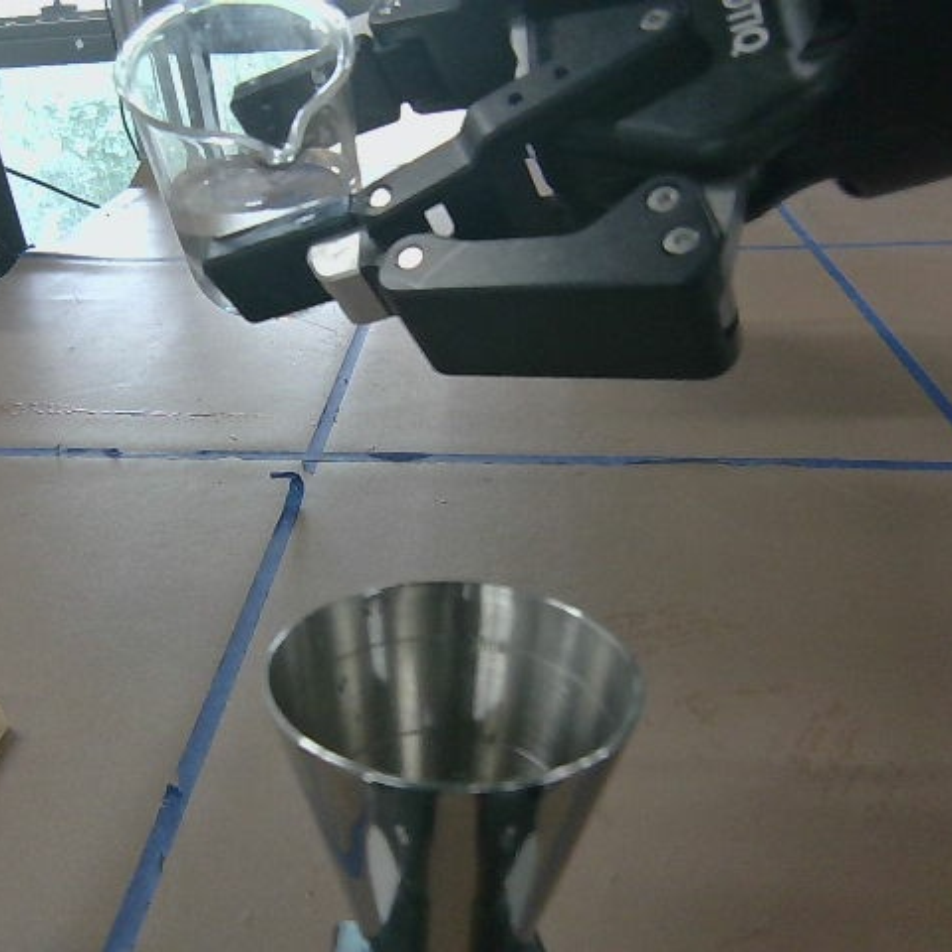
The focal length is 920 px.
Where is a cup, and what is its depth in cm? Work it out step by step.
Position in the image: (235, 88)
Endpoints: (155, 175), (349, 95)
Span in pixels = √((349 − 155)² + (175 − 95)²) = 210 px
Physical span ≈ 4.5 cm
Distance = focal length × physical span / span in pixels = 920 × 4.5 / 210 = 19.7 cm
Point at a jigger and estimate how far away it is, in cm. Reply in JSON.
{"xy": [405, 709], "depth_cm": 22.3}
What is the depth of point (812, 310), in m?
0.73
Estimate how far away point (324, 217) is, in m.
0.19
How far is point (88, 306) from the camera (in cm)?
85.5
